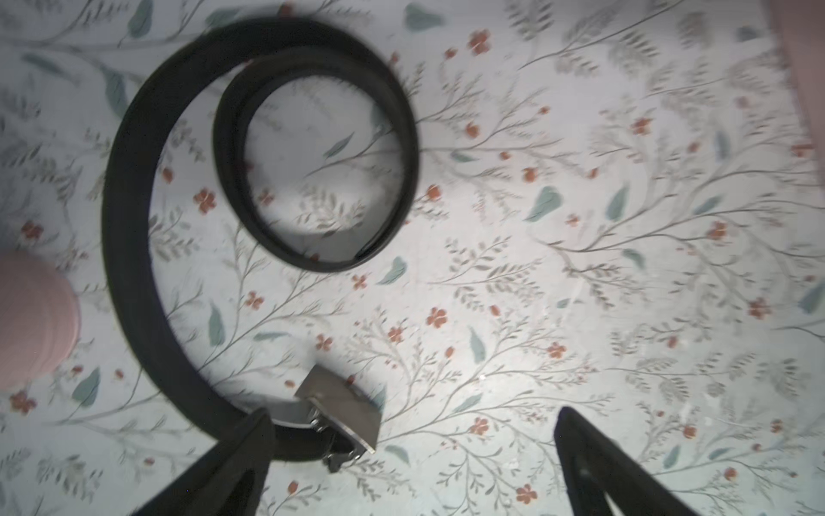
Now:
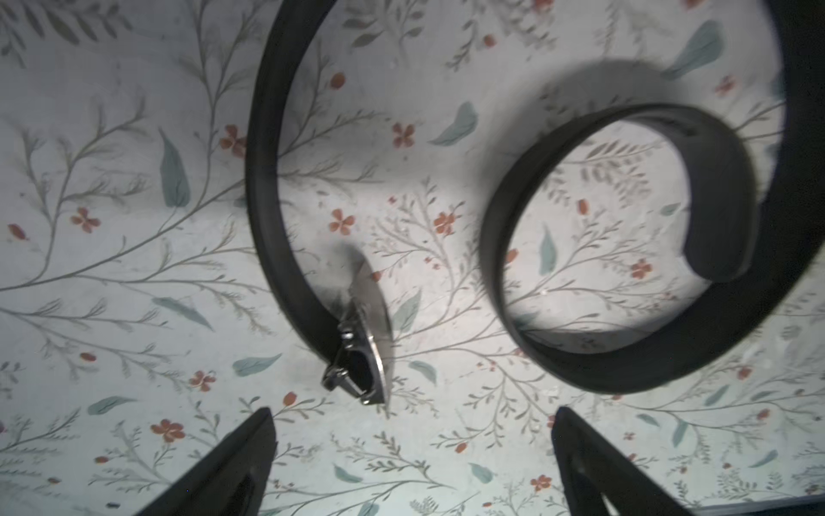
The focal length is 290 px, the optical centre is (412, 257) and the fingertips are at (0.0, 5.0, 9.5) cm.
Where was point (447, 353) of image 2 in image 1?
[414, 436]
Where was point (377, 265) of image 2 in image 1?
[351, 370]
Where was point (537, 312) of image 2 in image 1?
[481, 394]
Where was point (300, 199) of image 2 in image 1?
[295, 331]
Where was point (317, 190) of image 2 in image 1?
[306, 323]
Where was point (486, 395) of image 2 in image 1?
[454, 472]
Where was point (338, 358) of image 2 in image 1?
[331, 445]
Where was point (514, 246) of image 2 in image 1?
[450, 345]
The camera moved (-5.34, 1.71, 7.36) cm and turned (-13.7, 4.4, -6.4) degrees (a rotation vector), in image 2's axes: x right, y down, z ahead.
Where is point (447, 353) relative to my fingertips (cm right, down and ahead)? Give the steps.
Same point in image 1: (414, 436)
Lens distortion: small
With the camera's turn undone = (414, 436) rotated by (13.7, -4.4, 6.4) degrees = (378, 350)
Disparity in x = 378 - 447 = -69 px
Pixels from centre = 378 - 412 = -34 px
Depth = (focal length · move right - pixels from centre · move ahead) / disparity = (290 · (-5.34) - (-34) · 7.36) / (-69) = (-1548.6 - (-250.24)) / (-69) = -1298.36 / (-69) = 18.8 cm
Right of the camera ≈ 2.3 cm
Down from the camera ≈ 5.9 cm
From the fingertips = (right, down, depth) - fingertips = (2.3, 5.9, 18.8) - (0.0, 5.0, 9.5) = (2.3, 0.9, 9.3) cm
Between the fingers? no
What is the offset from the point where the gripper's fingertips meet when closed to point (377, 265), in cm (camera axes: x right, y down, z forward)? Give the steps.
Same point in image 1: (351, 370)
Lens distortion: small
With the camera's turn undone = (351, 370) rotated by (13.7, -4.4, 6.4) degrees = (323, 289)
Disparity in x = 323 - 377 = -54 px
Pixels from centre = 323 - 412 = -89 px
Depth = (focal length · move right - pixels from centre · move ahead) / disparity = (290 · (-5.34) - (-89) · 7.36) / (-54) = (-1548.6 - (-655.04)) / (-54) = -893.56 / (-54) = 16.5 cm
Right of the camera = (x - centre x) · depth / focal length = (377 - 412) · 16.5 / 290 = -2.0 cm
Down from the camera = (y - centre y) · depth / focal length = (265 - 257) · 16.5 / 290 = 0.5 cm
From the fingertips = (right, down, depth) - fingertips = (-2.0, 0.5, 16.5) - (0.0, 5.0, 9.5) = (-2.0, -4.5, 7.0) cm
Between the fingers? no
